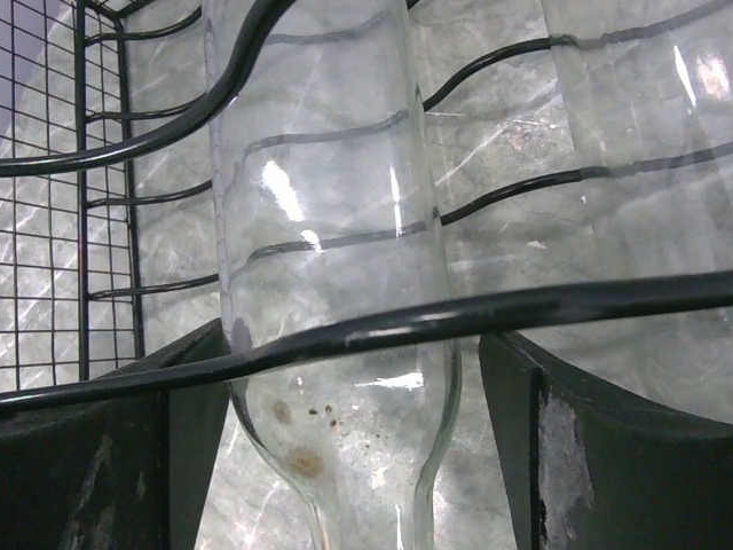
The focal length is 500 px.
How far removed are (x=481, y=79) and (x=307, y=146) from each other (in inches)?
3.21

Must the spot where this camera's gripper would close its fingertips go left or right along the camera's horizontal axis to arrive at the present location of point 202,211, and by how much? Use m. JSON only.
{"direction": "left", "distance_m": 0.070}

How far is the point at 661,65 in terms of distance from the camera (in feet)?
0.470

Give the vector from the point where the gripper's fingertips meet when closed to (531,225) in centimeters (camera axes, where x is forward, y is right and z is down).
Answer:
(0.7, 5.5, -3.4)

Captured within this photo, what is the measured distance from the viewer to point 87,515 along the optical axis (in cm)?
7.5

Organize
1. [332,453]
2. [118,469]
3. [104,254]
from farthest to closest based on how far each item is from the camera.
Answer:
1. [104,254]
2. [332,453]
3. [118,469]

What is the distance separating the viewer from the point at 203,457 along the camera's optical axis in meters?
0.122

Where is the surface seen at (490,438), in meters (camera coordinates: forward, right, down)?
(0.156, 0.039, 0.051)

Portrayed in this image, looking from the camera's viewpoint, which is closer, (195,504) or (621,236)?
(195,504)

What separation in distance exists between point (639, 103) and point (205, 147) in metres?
0.170

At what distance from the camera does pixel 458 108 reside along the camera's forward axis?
171mm

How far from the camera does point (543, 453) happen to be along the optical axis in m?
0.093

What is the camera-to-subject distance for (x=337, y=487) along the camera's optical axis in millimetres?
108

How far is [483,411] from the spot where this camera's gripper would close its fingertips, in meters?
0.048

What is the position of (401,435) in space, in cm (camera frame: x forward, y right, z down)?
(10.8, 0.8, 3.5)

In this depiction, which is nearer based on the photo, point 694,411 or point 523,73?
point 694,411

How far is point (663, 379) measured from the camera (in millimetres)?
136

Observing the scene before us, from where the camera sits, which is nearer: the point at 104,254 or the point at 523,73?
the point at 523,73

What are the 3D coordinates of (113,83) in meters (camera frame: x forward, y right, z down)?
(0.250, -0.127, -0.096)

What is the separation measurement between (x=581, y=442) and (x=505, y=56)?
13.4 centimetres

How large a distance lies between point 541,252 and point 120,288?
0.188 meters

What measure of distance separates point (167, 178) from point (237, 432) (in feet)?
0.390

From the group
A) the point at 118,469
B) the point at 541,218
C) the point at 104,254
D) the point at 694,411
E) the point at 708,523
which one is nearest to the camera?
the point at 708,523

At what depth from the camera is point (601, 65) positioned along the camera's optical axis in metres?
0.151

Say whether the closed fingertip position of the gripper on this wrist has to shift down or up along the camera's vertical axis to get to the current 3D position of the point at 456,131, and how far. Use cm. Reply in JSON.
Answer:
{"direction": "up", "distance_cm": 6.8}

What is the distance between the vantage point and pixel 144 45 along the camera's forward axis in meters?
0.246

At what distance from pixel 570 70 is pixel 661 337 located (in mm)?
86
